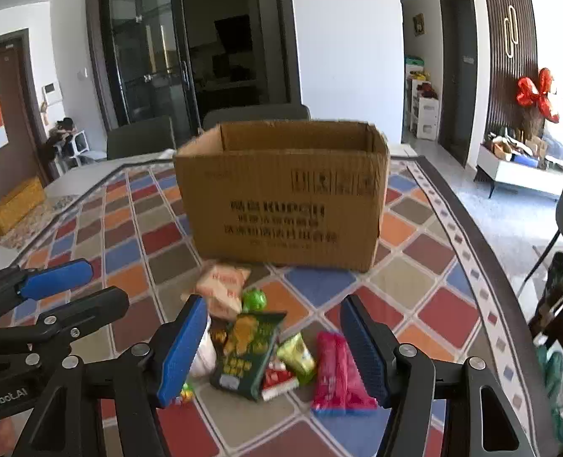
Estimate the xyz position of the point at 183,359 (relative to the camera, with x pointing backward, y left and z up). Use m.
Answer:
(-0.075, 0.033, -0.045)

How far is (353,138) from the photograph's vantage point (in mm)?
341

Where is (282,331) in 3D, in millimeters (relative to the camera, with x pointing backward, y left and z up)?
(-251, -2, -106)

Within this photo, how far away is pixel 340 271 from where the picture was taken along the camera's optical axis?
0.312 meters

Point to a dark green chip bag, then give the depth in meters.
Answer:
(249, 347), 0.210 meters

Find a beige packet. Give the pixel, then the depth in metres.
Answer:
[224, 282], 0.267 metres

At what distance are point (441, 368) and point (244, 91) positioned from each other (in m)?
3.593

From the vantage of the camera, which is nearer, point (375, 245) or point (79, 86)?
point (375, 245)

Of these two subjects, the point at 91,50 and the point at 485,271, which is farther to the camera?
the point at 91,50

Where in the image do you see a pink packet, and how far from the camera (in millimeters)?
(339, 372), 193 millimeters

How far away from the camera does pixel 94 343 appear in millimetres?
232

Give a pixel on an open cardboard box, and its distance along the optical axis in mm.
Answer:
[287,196], 258 mm

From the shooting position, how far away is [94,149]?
1.749m

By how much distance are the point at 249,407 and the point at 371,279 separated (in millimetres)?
199

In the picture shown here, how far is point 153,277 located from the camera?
1.066 feet

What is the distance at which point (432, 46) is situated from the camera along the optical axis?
2.466 meters

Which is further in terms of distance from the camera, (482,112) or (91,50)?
(482,112)

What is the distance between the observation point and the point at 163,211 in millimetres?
471

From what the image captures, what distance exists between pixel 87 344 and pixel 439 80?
3918mm

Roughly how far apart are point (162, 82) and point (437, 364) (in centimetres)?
200.9

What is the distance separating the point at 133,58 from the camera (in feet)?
4.528
